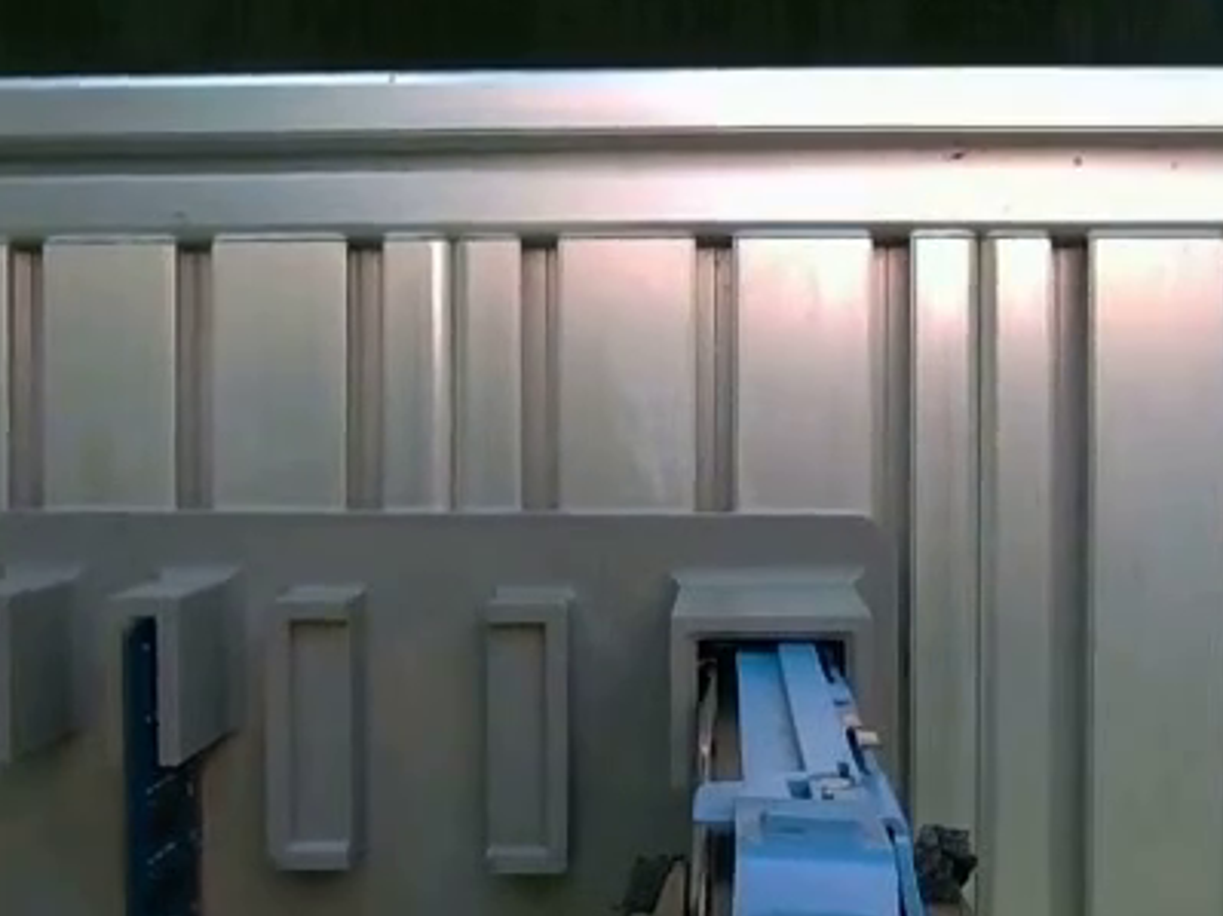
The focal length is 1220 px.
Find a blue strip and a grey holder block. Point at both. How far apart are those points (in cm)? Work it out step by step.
Blue strip: at (160, 794), depth ≈ 25.2 cm
Grey holder block: at (528, 690), depth ≈ 25.9 cm
Offset in the image plane ≈ 7.9 cm
Depth offset = 25.9 − 25.2 = 0.7 cm
Distance = √(offset in the image plane² + depth offset²) = √(7.9² + 0.7²) = 7.9 cm
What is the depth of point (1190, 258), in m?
0.271
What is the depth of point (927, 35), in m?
1.086
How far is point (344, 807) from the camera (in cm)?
26.0
